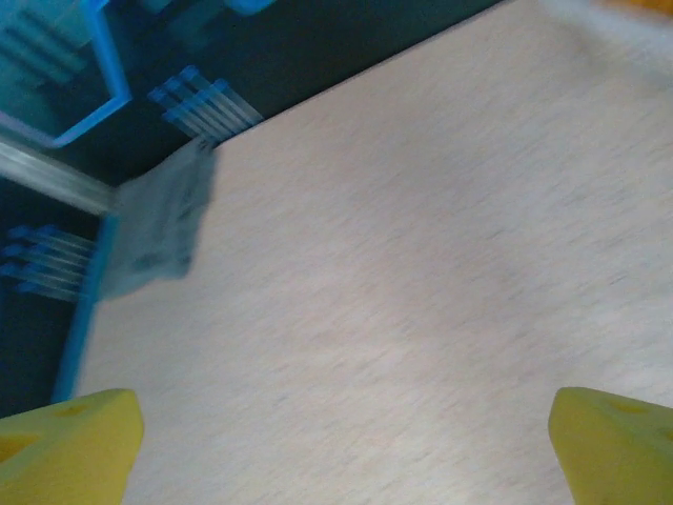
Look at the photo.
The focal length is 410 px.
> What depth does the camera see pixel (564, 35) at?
41.1 cm from the camera.
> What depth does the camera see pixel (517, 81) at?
42.3 cm from the camera.
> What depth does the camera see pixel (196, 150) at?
67.6 cm from the camera.
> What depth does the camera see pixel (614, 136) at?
35.1 cm from the camera.
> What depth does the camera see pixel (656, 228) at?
31.2 cm from the camera.
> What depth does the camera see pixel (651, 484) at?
6.5 cm from the camera.
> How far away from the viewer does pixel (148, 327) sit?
Its depth is about 63.3 cm.
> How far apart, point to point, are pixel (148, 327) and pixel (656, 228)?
Estimated: 63.8 cm.
